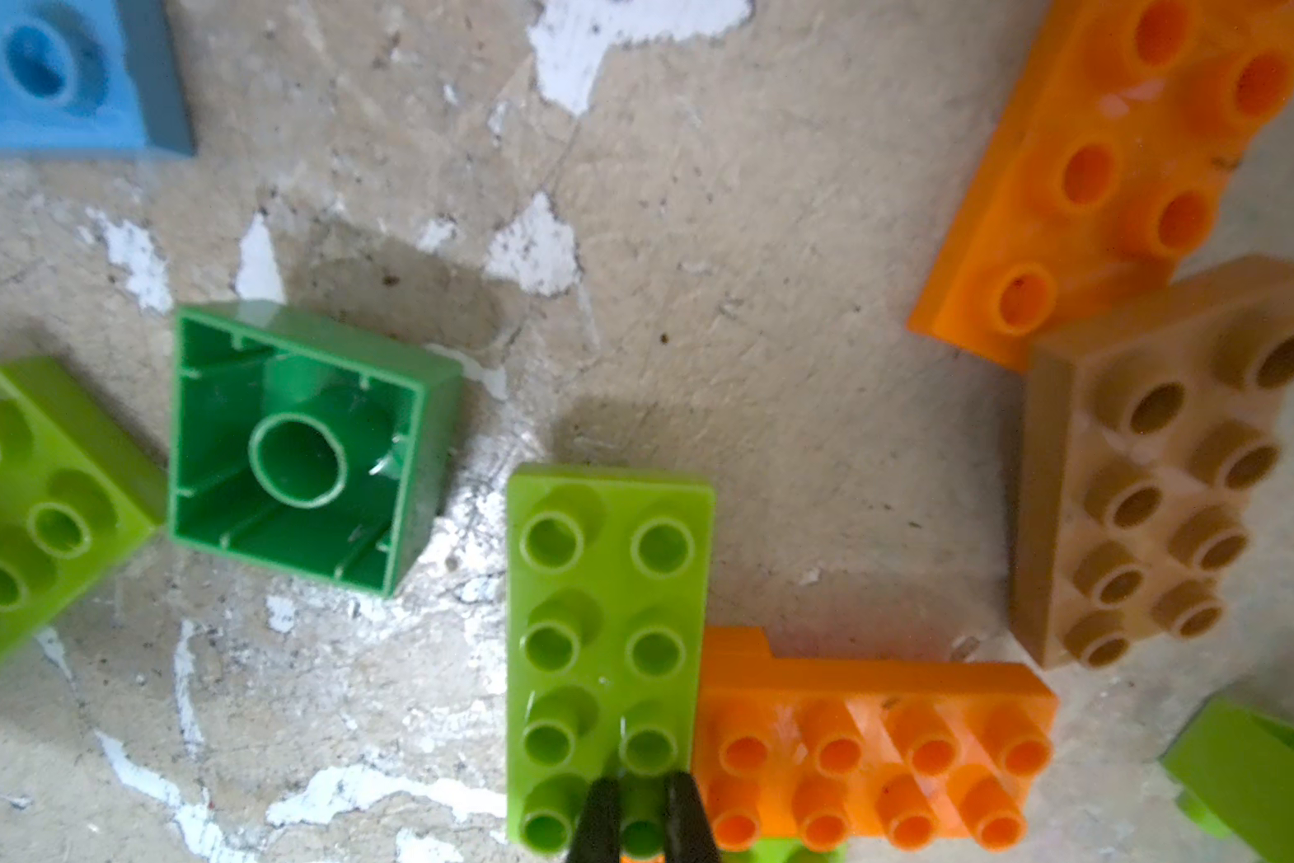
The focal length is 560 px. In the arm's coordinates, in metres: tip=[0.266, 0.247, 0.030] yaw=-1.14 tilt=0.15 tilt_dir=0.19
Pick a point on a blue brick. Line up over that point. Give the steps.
Blue brick: at (52, 77)
Spot straight below the gripper: (632, 707)
Error right in the image ≈ -0.076 m
Error up in the image ≈ 0.102 m
Image right, in the arm's axes = (cos(yaw), sin(yaw)) = (cos(-1.14), sin(-1.14)) = (0.418, -0.909)
Image up, in the arm's axes = (-sin(yaw), cos(yaw)) = (0.909, 0.418)
Move = error right × image right + error up × image up = -0.076 × (0.418, -0.909) + 0.102 × (0.909, 0.418) = (0.061, 0.112) m
Target = tip + move = (0.266, 0.247) + (0.061, 0.112) = (0.327, 0.359) m
Length of the move = √(0.061² + 0.112²) = 0.128 m
Already lined up (within 0.02 m)? 0.128 ≥ 0.02, so no
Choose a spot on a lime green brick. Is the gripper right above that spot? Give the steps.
Lime green brick: at (612, 533)
Spot straight below the gripper: (632, 707)
Error right in the image ≈ -0.004 m
Error up in the image ≈ 0.046 m
Image right, in the arm's axes = (cos(yaw), sin(yaw)) = (cos(-1.14), sin(-1.14)) = (0.418, -0.909)
Image up, in the arm's axes = (-sin(yaw), cos(yaw)) = (0.909, 0.418)
Move = error right × image right + error up × image up = -0.004 × (0.418, -0.909) + 0.046 × (0.909, 0.418) = (0.040, 0.023) m
Target = tip + move = (0.266, 0.247) + (0.040, 0.023) = (0.306, 0.270) m
Length of the move = √(0.040² + 0.023²) = 0.046 m
Lined up (within 0.02 m)? 0.046 ≥ 0.02, so no
